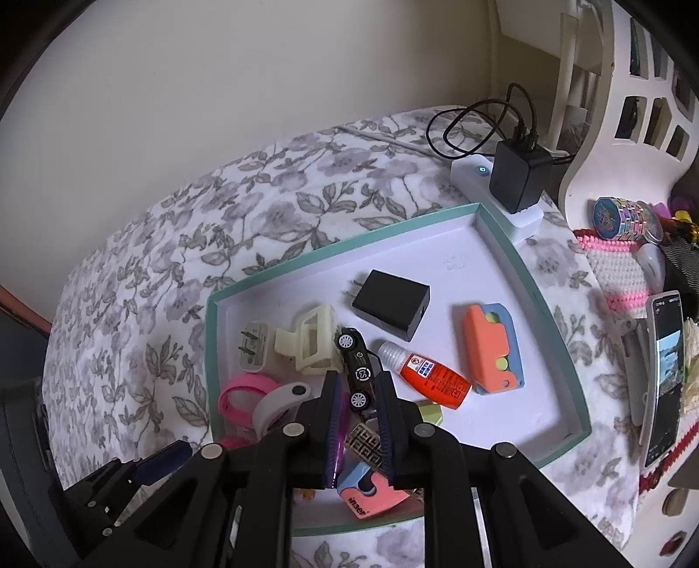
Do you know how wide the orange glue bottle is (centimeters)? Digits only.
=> 2.3
